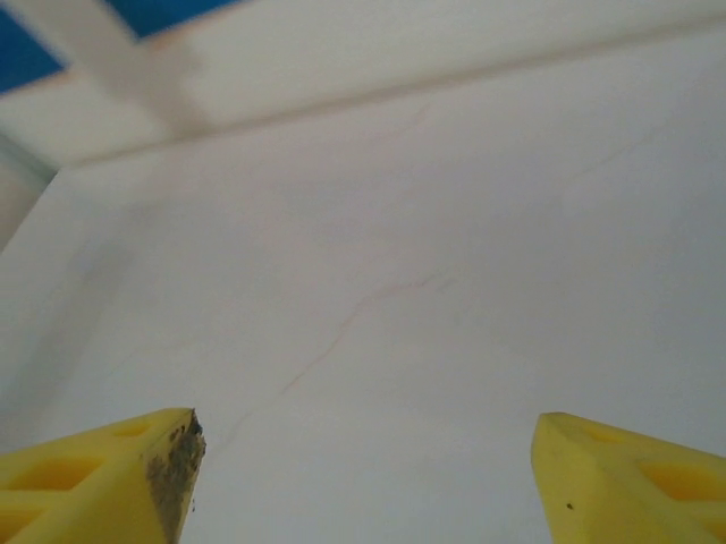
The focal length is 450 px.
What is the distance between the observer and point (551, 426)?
0.278 ft

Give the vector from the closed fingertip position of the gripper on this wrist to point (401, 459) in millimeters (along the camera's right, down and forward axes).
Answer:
(23, 80, 176)

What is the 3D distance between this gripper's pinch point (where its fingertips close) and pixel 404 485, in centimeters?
19.2

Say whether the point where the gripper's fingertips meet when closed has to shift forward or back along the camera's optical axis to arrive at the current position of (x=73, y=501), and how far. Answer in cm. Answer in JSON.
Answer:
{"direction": "back", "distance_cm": 3.5}

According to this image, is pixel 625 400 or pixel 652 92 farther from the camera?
pixel 652 92

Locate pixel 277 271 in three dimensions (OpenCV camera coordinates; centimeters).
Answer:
(-7.4, 0.0, 39.8)

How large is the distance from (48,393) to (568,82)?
1.869 feet

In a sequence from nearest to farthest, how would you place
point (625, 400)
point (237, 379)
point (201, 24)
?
point (625, 400) → point (237, 379) → point (201, 24)

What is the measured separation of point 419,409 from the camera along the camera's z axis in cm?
28.1

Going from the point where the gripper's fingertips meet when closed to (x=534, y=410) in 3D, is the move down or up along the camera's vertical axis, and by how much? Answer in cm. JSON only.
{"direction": "down", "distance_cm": 4.6}

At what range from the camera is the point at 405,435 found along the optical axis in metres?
0.28

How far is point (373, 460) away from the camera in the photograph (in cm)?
27.6

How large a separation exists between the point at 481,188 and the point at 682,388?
0.19 metres

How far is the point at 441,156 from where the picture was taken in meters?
0.39

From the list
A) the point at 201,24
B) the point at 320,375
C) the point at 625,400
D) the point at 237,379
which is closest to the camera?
the point at 625,400

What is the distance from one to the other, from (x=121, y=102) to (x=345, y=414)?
53.1 cm

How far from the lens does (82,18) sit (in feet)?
1.60

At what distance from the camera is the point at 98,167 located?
68.2 cm

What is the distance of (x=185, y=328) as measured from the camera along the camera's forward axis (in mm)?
410

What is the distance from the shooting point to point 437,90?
0.43 meters

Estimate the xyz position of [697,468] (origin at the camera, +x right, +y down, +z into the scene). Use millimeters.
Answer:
(52, 30, 68)

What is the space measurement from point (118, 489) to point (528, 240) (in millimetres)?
294

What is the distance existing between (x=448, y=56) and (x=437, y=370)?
0.31 metres

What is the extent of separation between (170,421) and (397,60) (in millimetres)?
440

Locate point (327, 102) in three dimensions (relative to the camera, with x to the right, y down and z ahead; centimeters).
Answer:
(-3.8, -19.3, 50.7)

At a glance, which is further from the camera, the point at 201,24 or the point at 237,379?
the point at 201,24

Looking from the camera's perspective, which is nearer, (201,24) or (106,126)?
(201,24)
